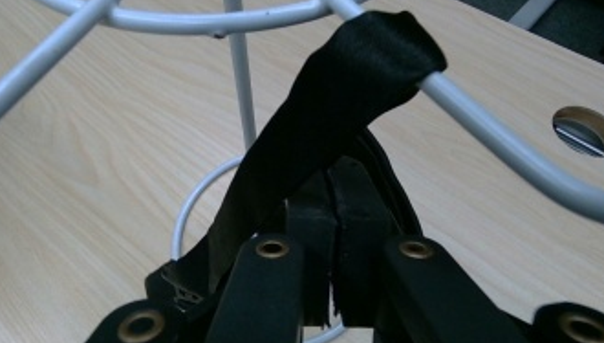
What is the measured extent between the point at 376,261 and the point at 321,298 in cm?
1.4

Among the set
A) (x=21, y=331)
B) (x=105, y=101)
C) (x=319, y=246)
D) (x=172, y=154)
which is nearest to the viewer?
(x=319, y=246)

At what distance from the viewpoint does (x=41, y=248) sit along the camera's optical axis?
253 mm

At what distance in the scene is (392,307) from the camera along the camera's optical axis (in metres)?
0.074

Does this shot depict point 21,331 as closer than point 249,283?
No

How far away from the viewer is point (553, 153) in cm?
30.4

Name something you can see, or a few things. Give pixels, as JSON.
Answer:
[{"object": "black strap", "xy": [330, 107]}]

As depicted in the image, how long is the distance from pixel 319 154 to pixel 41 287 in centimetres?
24.5

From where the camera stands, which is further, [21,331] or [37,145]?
[37,145]

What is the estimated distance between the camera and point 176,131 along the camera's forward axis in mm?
304

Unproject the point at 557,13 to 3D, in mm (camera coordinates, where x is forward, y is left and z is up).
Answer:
(1359, -863, 534)

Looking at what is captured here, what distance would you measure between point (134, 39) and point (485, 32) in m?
0.327

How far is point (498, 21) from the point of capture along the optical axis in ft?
1.255

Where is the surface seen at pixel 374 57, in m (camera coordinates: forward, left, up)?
(0.065, -0.012, 0.018)

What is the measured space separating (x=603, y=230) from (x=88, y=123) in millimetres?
379

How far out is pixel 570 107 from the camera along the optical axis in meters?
0.330

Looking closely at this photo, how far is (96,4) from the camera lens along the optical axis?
7.9cm

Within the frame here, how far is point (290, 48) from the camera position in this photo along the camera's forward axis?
0.355m
